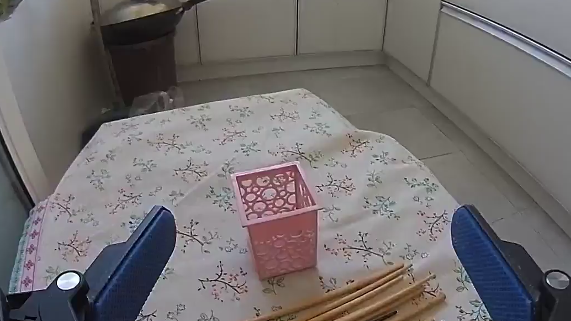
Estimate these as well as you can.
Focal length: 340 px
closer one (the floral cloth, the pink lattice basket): pink lattice basket
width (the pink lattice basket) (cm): 6.9
